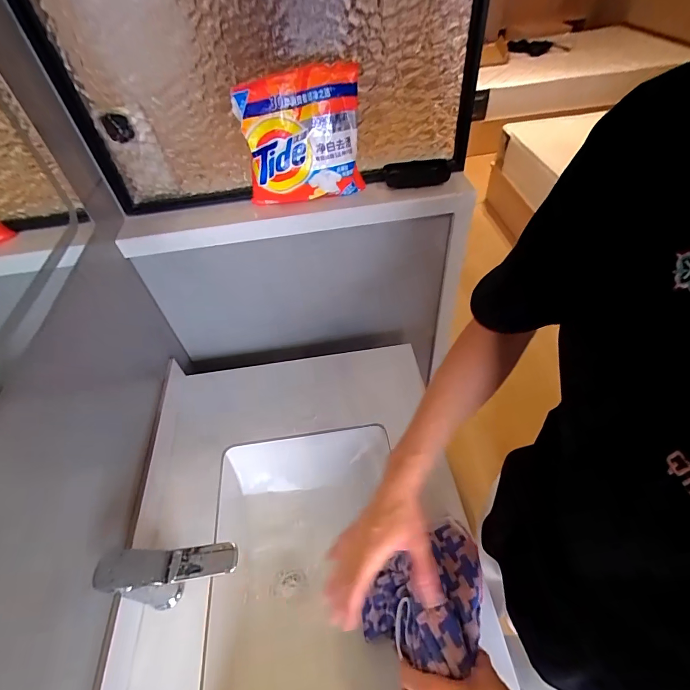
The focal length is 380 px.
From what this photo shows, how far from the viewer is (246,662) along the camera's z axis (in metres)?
0.580

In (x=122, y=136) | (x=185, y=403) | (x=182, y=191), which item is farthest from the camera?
(x=185, y=403)

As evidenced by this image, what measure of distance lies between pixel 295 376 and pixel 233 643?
44.7cm

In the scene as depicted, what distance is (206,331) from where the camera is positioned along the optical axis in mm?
777

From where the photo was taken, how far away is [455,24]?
521mm

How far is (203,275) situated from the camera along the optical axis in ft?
2.255

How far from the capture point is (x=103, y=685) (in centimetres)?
47.2

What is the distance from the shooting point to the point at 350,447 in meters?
0.708

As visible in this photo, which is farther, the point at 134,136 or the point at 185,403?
the point at 185,403

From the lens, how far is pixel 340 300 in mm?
779

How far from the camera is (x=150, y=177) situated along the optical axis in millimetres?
635

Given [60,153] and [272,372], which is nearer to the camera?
[60,153]

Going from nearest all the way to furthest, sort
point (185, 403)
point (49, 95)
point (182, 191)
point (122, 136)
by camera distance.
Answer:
1. point (49, 95)
2. point (122, 136)
3. point (182, 191)
4. point (185, 403)

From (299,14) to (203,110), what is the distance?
0.184 meters

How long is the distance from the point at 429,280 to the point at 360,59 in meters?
0.393

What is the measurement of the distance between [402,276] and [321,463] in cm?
39.1

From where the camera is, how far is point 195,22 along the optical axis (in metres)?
0.482

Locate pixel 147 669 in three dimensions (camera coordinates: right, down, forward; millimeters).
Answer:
(-254, 417, 494)

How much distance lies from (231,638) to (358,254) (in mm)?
664

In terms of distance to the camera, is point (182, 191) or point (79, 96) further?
point (182, 191)

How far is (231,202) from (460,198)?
39.1 centimetres

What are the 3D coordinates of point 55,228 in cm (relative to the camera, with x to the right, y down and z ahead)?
(-48.4, -19.5, 64.4)

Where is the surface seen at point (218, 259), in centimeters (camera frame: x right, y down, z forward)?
(-22.1, -14.9, 66.9)
